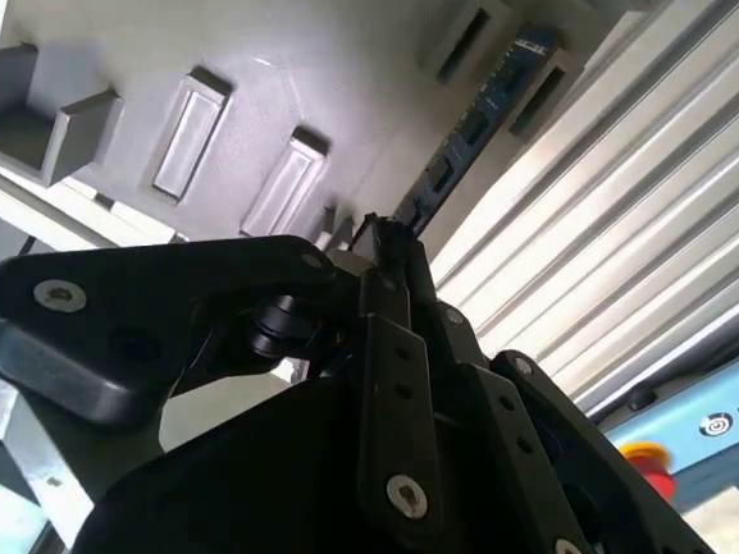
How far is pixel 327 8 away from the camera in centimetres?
19.6

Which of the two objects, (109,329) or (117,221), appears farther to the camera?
(117,221)

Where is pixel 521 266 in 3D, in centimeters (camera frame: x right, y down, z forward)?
(8.0, -0.5, 26.5)

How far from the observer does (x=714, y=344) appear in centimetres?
29.0

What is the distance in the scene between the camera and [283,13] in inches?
7.76

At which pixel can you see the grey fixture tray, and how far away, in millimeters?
[284, 46], 203 millimeters

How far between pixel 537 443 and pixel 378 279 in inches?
2.11

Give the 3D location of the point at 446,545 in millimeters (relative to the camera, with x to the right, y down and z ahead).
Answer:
(10, 35, 66)

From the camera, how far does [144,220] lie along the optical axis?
0.249 m

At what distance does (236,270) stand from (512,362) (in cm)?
6.4

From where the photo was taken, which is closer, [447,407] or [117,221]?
[447,407]

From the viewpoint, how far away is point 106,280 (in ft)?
0.257

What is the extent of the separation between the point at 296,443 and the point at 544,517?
35 millimetres

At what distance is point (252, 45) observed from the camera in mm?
203

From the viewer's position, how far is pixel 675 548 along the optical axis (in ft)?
0.255

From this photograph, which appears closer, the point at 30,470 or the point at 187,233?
the point at 30,470

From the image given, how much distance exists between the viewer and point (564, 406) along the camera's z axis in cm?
10.6

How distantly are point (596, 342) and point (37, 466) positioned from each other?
0.931ft
